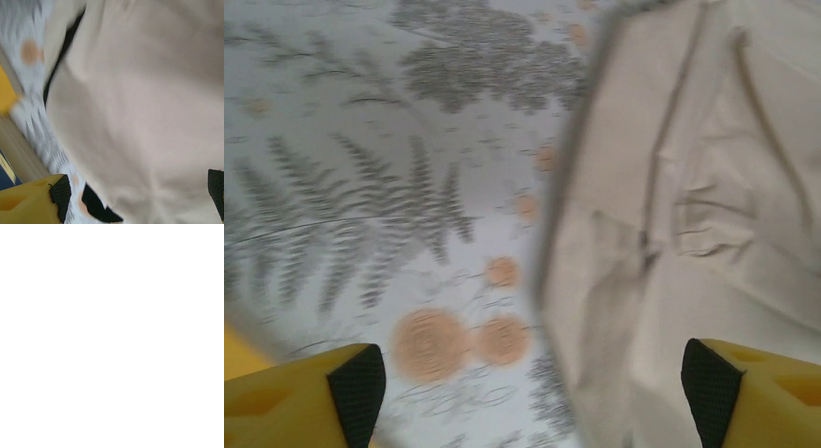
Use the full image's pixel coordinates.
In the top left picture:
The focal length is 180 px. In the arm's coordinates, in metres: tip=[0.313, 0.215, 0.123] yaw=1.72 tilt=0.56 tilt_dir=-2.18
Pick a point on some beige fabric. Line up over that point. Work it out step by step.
Beige fabric: pixel (174, 93)
Going straight down, the gripper lands at: (182, 139)
Error right in the picture ~ -0.006 m
Error up in the picture ~ 0.048 m
Picture right, in the arm's axes = (cos(yaw), sin(yaw)) = (cos(1.72), sin(1.72)) = (-0.149, 0.989)
Picture up, in the arm's axes = (-sin(yaw), cos(yaw)) = (-0.989, -0.149)
Move = error right * picture right + error up * picture up = -0.006 * (-0.149, 0.989) + 0.048 * (-0.989, -0.149) = (-0.047, -0.013) m
New position = tip + move = (0.313, 0.215) + (-0.047, -0.013) = (0.266, 0.202) m
Length of the move = sqrt((-0.047)**2 + (-0.013)**2) = 0.049 m
Lined up before moving (within 0.02 m)? 0.049 >= 0.02, so no
